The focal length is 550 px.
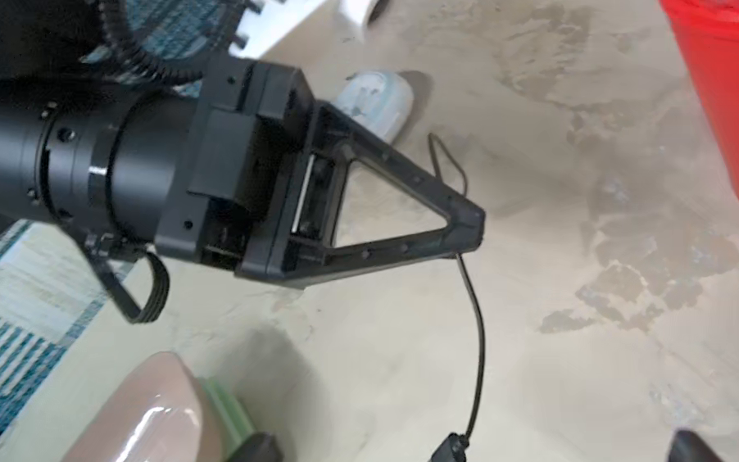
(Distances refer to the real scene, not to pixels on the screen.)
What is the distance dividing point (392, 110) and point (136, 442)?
31.4 centimetres

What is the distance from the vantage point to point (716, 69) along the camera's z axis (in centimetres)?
19.7

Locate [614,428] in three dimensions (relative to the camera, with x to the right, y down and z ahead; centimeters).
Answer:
(12.4, 9.2, 27.2)

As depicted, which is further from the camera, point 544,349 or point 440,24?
point 440,24

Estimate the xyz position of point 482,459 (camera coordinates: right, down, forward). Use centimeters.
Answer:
(6.5, 11.6, 31.4)

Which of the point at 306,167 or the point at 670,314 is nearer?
the point at 306,167

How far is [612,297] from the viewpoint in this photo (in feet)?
1.000

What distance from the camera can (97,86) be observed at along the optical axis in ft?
0.745

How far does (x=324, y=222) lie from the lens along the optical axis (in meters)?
0.220

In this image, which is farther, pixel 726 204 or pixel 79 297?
pixel 79 297

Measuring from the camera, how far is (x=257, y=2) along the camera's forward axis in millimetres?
234

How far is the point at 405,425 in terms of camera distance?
0.361 metres

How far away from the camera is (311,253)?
0.213 meters

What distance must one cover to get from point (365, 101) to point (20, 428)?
20.16 inches

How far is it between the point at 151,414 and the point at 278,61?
31.5 cm

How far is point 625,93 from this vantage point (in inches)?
14.63

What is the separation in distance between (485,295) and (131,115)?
23.6 cm

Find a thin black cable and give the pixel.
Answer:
(446, 461)
